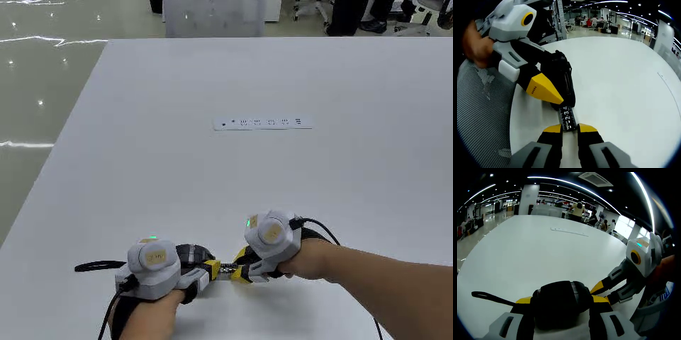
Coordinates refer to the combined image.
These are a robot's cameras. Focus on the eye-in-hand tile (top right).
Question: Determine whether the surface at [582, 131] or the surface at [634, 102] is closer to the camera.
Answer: The surface at [582, 131].

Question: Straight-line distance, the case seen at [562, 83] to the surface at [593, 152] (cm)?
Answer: 9.4 cm.

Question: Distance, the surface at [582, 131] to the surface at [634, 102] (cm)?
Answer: 14.5 cm.

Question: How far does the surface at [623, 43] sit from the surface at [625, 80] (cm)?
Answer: 38.4 cm.

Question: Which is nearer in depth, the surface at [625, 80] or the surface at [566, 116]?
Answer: The surface at [566, 116].

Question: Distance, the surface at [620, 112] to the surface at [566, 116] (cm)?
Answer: 10.6 cm.

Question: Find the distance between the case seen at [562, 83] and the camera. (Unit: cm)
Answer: 11.2 cm.

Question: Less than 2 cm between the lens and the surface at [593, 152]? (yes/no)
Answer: No.

